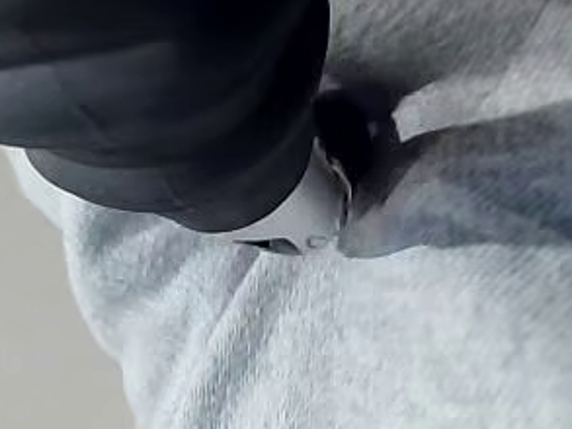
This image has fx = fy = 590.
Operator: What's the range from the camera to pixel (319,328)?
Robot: 114 millimeters
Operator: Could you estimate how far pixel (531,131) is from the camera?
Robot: 103 millimeters
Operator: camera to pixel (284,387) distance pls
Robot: 116 millimeters
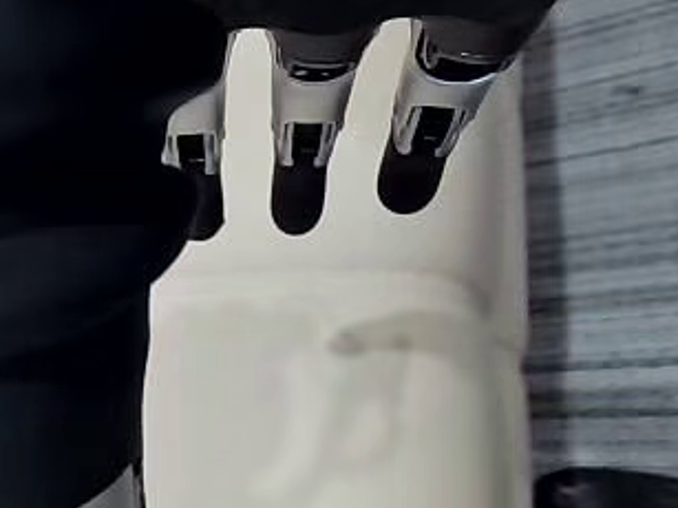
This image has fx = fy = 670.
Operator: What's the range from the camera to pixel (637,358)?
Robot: 591 millimeters
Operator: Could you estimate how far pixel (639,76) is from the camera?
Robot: 660 millimeters
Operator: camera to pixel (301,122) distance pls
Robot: 155 millimeters
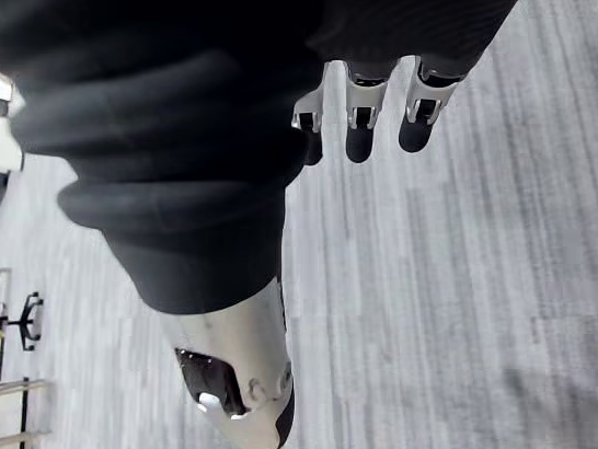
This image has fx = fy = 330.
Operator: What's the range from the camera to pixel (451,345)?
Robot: 512 millimeters
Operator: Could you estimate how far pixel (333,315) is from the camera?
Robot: 684 millimeters
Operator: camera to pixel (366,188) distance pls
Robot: 660 millimeters
